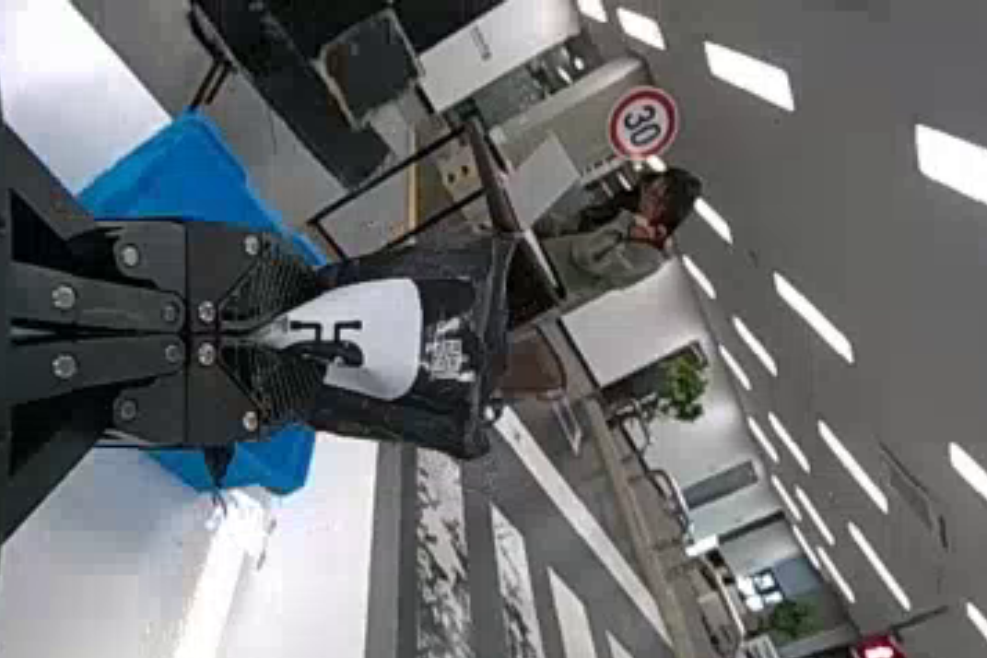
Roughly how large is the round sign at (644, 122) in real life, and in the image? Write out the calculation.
Real size ≈ 39.4 cm
Opposite edges: (644, 87), (644, 156)
Apparent size = 156 − 87 = 69 px
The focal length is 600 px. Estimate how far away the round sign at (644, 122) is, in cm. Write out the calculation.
Depth = focal length × real size / apparent size = 600 × 39.4 / 69 = 342.6 cm
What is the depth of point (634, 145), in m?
3.64
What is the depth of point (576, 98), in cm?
597.7
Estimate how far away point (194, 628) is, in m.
0.39
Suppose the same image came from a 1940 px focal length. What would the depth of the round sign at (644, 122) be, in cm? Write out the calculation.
Depth = focal length × real size / apparent size = 1940 × 39.4 / 69 = 1107.8 cm
